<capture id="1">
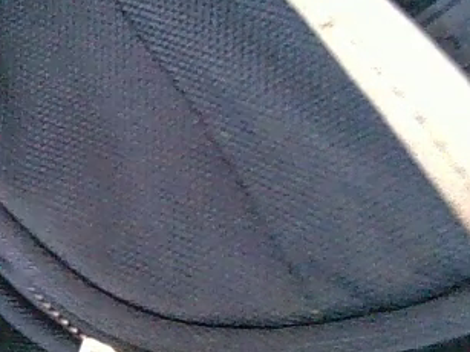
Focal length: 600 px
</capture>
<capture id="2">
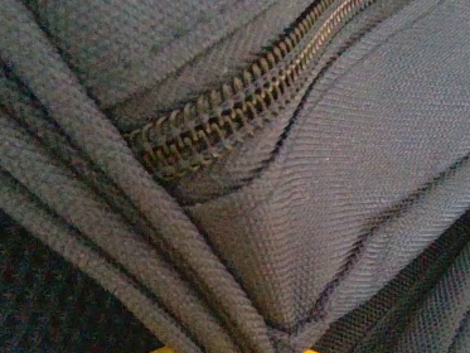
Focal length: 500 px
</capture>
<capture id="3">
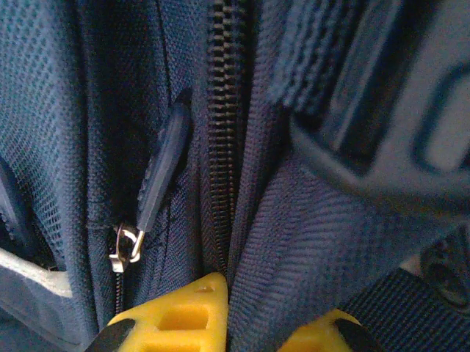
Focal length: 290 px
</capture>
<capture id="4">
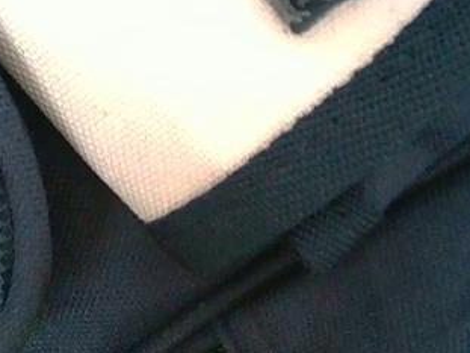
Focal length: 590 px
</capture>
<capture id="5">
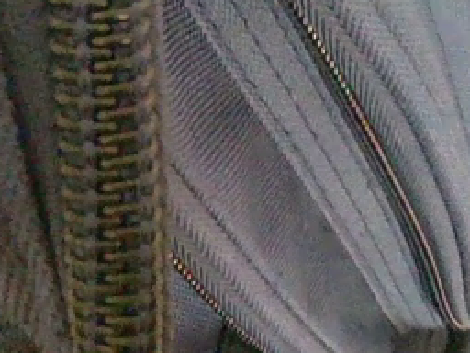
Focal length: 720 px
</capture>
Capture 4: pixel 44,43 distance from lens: 7cm.
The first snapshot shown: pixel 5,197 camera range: 8cm.
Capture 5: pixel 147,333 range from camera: 6cm.
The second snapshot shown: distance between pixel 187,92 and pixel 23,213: 3cm.
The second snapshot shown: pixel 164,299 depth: 7cm.
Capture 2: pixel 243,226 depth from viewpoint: 7cm.
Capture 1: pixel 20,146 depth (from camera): 8cm.
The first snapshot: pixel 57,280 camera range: 8cm.
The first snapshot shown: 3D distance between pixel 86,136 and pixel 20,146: 1cm.
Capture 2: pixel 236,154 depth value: 7cm.
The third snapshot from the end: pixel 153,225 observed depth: 9cm.
